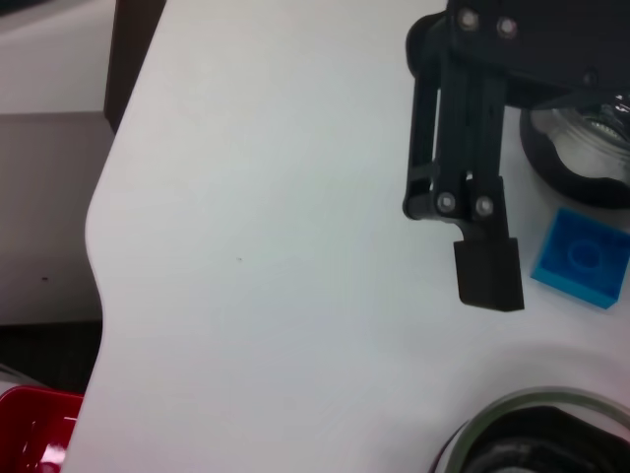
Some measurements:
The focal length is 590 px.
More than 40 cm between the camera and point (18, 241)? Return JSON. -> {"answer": true}
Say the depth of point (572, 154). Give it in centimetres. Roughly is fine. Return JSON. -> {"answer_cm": 23}
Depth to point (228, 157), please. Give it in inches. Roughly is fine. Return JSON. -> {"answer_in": 11}
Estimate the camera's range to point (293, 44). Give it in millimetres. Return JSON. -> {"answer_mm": 299}
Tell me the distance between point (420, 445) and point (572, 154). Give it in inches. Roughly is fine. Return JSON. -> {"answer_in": 5}
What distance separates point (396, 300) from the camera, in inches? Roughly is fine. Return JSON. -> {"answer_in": 9}
